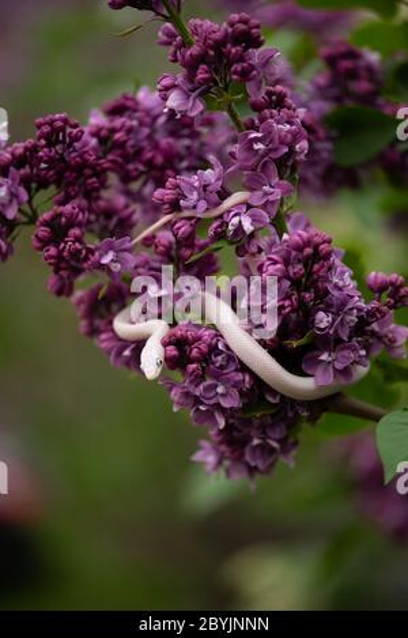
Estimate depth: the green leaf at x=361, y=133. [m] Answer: Around 0.759 m.
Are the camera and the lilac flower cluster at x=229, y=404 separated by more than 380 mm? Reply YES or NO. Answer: YES.
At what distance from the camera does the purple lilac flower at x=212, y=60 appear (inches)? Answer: That's 24.2 in.
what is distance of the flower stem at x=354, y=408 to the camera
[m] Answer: I'd estimate 0.646 m.
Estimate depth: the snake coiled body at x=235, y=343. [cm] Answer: Somewhere near 61.4 cm.
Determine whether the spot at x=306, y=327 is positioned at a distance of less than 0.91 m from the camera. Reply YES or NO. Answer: YES.
